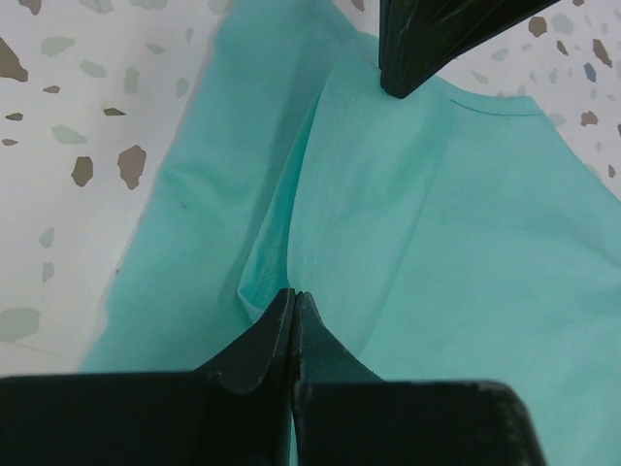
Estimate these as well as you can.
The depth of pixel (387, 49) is 14.9 cm.
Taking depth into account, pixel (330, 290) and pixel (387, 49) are 10.4 cm apart.
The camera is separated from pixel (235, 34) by 20.0 cm.
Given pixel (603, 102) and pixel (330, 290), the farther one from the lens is pixel (603, 102).
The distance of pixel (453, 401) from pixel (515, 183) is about 25.5 cm.
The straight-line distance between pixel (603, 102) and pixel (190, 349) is 34.6 cm.
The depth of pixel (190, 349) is 17.1 cm.
